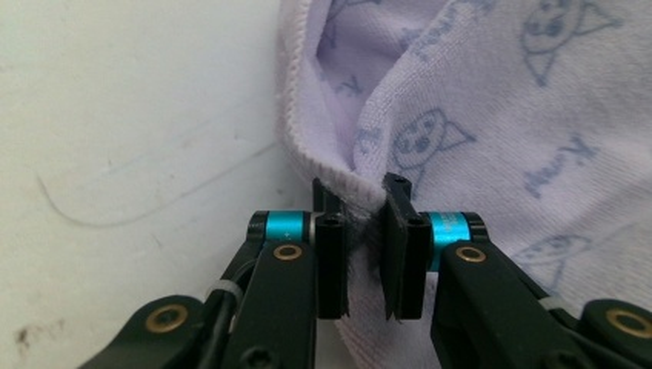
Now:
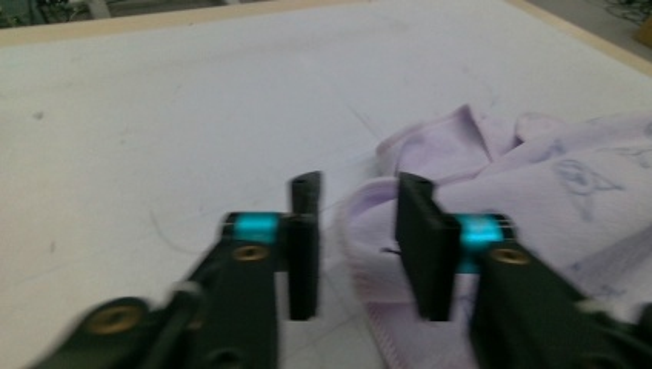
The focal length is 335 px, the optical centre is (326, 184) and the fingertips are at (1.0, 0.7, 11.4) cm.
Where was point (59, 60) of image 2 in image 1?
out of view
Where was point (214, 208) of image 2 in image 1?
[127, 161]
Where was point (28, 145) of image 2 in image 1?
out of view
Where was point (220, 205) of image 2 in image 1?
[134, 156]
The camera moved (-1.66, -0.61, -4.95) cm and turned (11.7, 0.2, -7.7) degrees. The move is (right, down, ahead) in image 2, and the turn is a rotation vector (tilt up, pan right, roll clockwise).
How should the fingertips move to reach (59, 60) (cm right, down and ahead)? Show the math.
Same point in image 1: out of view, so can't triangulate
Depth by eye: about 24.1 cm
Right of the camera: about -19.4 cm
Down from the camera: about -9.0 cm
Offset = (right, down, depth) - fingertips = (-19.4, -9.0, 24.1) - (1.0, 0.7, 11.4) = (-20.4, -9.7, 12.7) cm
Between the fingers? no
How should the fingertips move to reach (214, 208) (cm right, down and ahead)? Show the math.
Same point in image 1: (127, 161)
Lens distortion: small
Without the rotation = (127, 161) rotated by (-11.7, -0.2, 7.7) degrees = (126, 203)
Disparity in x = 126 - 214 = -88 px
Pixels from centre = 126 - 326 = -200 px
Depth = (focal length * move right - pixels from centre * move ahead) / disparity = (335 * (-1.66) - (-200) * (-4.95)) / (-88) = (-556.1 - 990) / (-88) = -1546.1 / (-88) = 17.6 cm
Right of the camera = (x - centre x) * depth / focal length = (214 - 326) * 17.6 / 335 = -5.9 cm
Down from the camera = (y - centre y) * depth / focal length = (208 - 184) * 17.6 / 335 = 1.3 cm
Offset = (right, down, depth) - fingertips = (-5.9, 1.3, 17.6) - (1.0, 0.7, 11.4) = (-6.9, 0.6, 6.2) cm
Between the fingers? no
